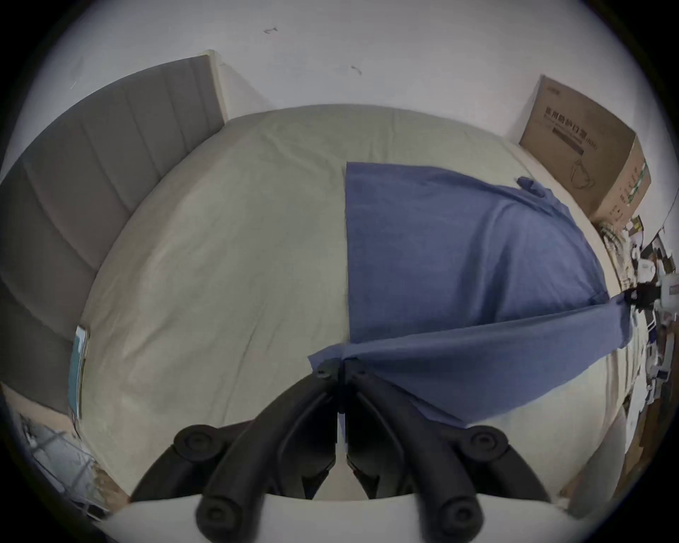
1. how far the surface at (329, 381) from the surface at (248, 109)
about 104.7 cm
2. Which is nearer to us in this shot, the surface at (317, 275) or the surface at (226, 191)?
the surface at (317, 275)
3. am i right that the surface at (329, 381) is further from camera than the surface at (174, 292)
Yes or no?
no
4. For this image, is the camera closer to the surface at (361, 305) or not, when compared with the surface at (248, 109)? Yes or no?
yes
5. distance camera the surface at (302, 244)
about 22.7 cm
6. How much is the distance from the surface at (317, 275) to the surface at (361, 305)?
about 5.4 cm
